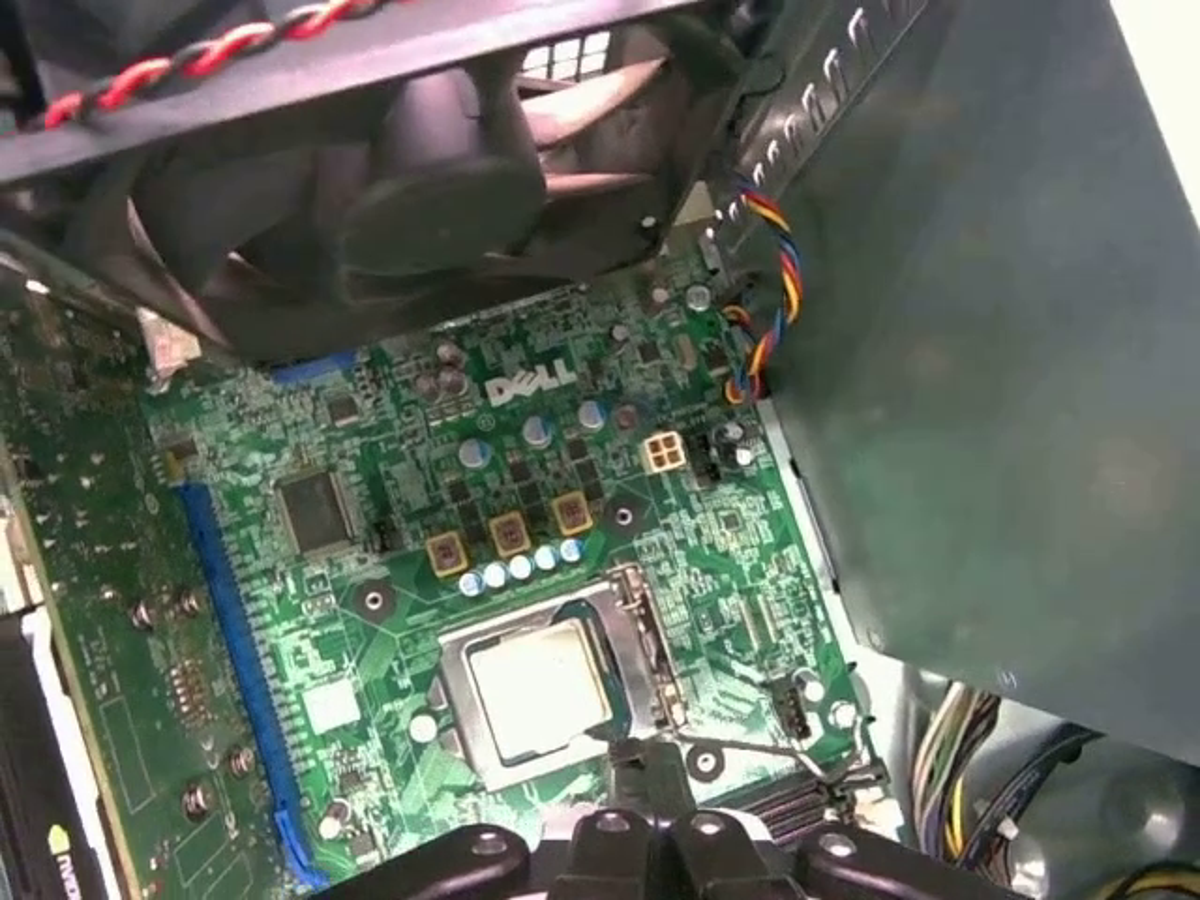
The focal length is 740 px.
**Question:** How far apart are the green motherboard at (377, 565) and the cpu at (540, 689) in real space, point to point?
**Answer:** 2.3 in

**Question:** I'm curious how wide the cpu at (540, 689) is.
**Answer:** 1.3 in

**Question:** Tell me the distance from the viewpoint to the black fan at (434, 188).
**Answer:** 4.3 in

